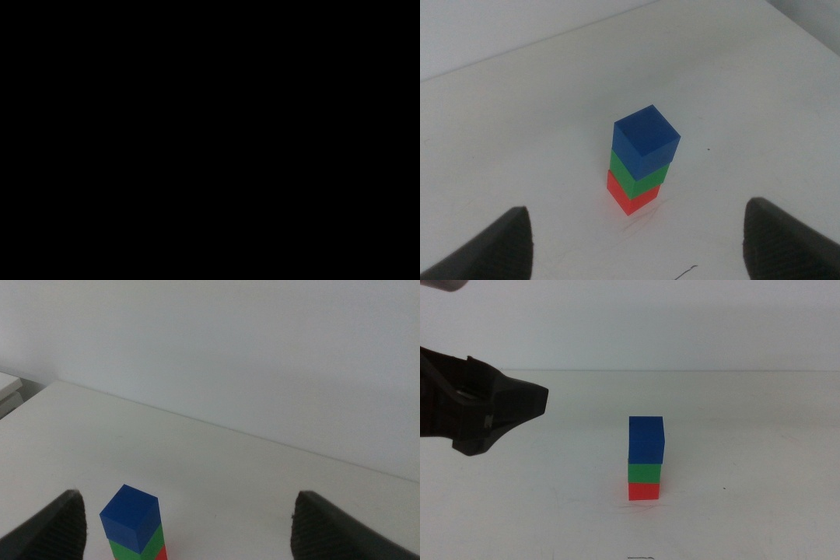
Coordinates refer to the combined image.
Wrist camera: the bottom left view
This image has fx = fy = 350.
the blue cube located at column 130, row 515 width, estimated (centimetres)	6
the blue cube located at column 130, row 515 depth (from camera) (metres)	0.39
